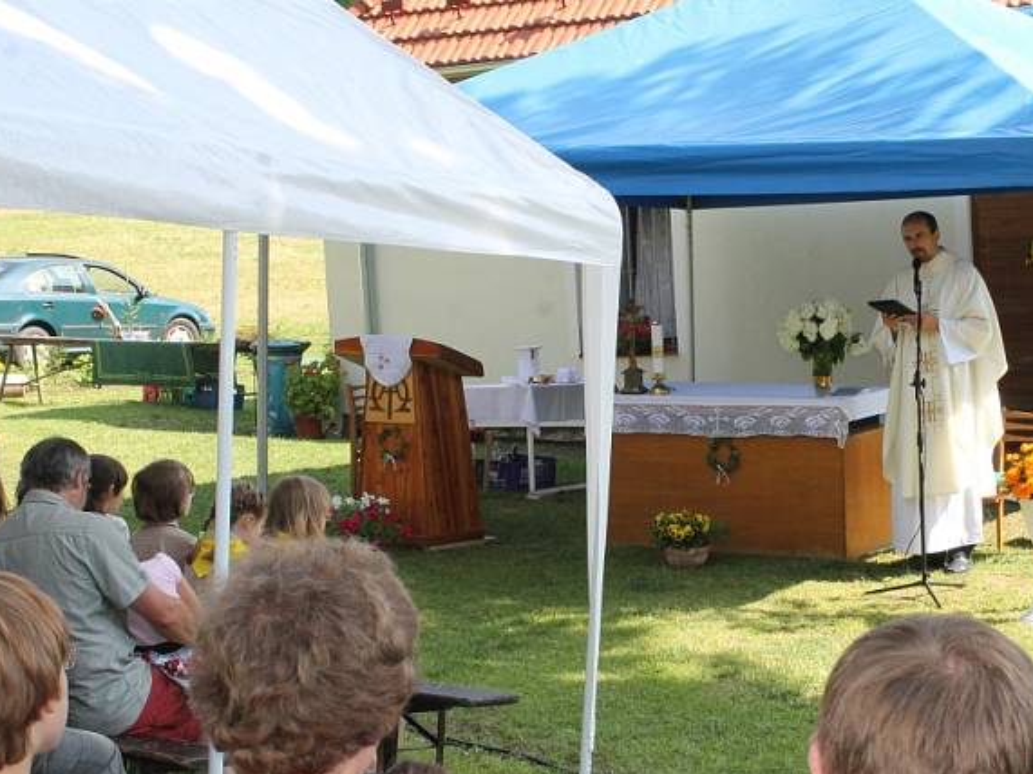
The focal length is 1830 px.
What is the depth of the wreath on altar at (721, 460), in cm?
1078.1
